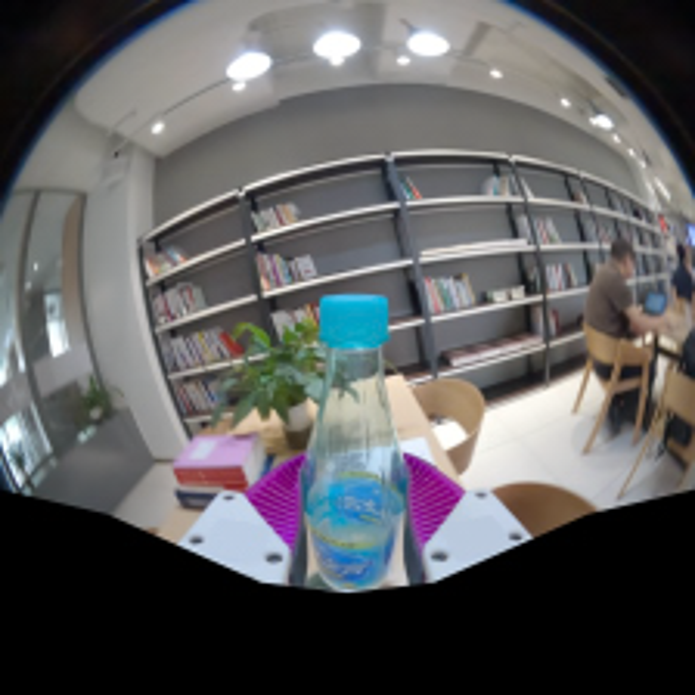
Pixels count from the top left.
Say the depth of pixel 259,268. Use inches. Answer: Its depth is about 70.1 in.
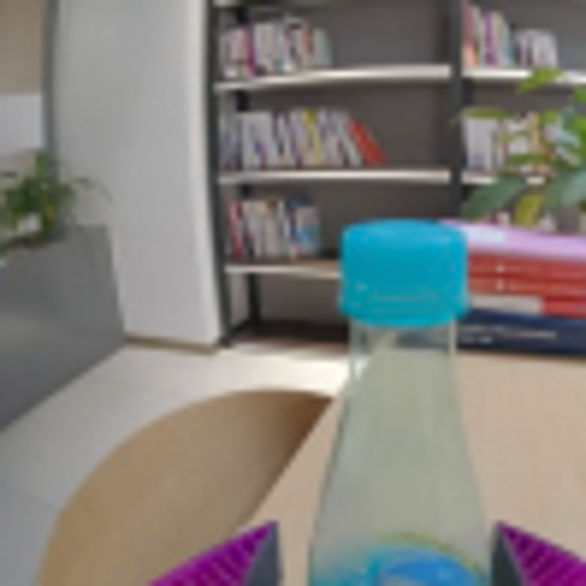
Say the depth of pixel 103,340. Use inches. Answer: Its depth is about 100.6 in.
